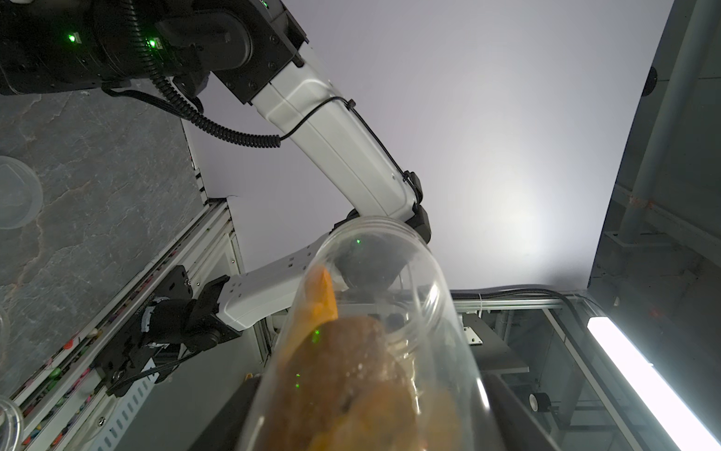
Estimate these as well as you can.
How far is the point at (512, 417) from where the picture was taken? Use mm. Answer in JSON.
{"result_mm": 75}

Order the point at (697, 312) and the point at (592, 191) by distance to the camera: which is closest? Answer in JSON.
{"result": "point at (592, 191)"}

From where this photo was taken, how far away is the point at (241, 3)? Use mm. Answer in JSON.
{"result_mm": 183}

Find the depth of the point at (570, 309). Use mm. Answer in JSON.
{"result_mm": 780}

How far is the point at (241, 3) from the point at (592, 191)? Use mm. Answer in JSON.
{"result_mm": 798}

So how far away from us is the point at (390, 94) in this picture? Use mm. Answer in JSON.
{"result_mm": 623}

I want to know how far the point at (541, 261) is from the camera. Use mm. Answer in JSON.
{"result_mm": 787}

